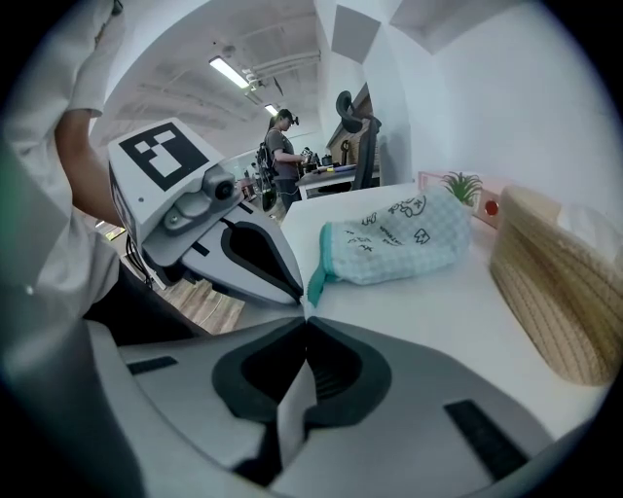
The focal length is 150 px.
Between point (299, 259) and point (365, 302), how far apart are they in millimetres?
110

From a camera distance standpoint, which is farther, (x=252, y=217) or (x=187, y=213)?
(x=252, y=217)

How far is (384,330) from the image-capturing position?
101 mm

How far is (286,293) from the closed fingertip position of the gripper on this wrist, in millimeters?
25

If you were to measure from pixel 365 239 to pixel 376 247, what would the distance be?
0.086ft

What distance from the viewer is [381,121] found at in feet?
2.010

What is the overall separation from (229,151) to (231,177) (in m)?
5.782

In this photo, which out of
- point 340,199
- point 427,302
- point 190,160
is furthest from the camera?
point 340,199

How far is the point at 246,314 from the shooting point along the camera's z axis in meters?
0.140

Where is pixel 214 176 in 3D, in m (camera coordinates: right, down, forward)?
(-0.077, -0.056, 0.099)

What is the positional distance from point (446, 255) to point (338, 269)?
114mm

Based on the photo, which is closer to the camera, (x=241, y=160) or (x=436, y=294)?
(x=436, y=294)

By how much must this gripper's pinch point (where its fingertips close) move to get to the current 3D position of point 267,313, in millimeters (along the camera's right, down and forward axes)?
(-37, 14, 31)

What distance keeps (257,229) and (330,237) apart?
105mm

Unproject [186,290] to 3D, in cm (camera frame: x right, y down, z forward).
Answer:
(-145.4, 50.9, 137.6)

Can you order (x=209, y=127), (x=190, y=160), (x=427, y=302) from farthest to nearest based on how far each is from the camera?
1. (x=209, y=127)
2. (x=427, y=302)
3. (x=190, y=160)

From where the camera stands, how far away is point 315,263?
192 mm

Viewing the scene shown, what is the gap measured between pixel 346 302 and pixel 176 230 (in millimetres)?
153

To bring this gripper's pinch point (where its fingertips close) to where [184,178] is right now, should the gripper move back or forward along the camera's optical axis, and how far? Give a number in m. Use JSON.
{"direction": "back", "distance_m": 0.023}

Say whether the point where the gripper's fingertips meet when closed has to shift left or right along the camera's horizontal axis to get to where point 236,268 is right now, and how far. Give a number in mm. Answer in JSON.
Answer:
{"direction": "left", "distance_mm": 52}

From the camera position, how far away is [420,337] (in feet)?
0.287

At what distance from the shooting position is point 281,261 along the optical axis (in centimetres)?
13.3

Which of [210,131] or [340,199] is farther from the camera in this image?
[210,131]

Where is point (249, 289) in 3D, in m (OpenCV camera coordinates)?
(-0.047, 0.033, 0.105)

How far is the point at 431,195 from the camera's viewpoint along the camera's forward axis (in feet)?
0.420

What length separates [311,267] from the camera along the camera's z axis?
0.609 ft

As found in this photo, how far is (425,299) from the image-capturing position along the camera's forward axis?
11.2cm
